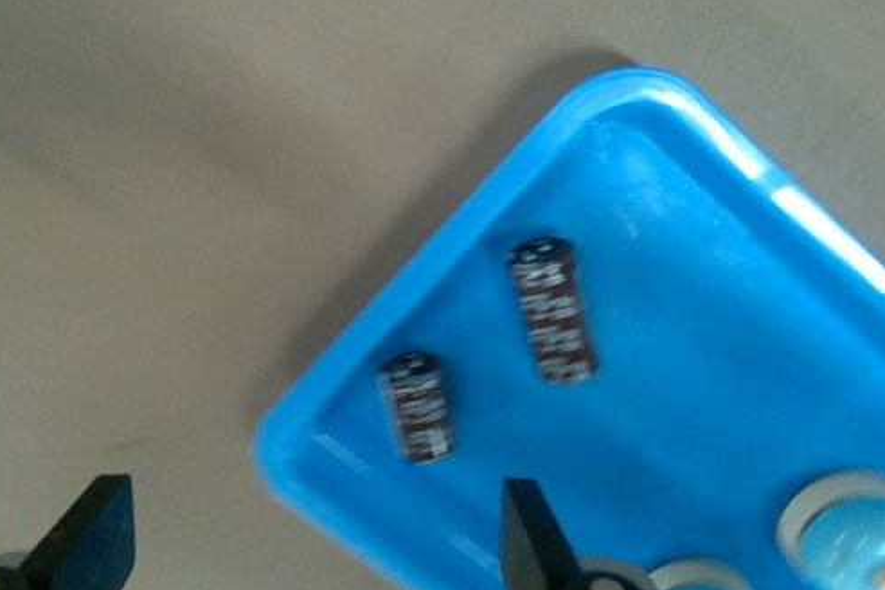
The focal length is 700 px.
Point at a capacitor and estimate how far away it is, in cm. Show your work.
Pixel: (418, 409)
Edge pixels: (406, 355), (433, 461)
Apparent span = sqrt((433 - 406)^2 + (461 - 355)^2) = 109 px
Actual span ≈ 5.3 cm
Distance = focal length * actual span / apparent span = 700 * 5.3 / 109 = 34.0 cm
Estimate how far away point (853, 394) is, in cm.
32.5
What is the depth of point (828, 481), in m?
0.34
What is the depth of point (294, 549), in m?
0.40
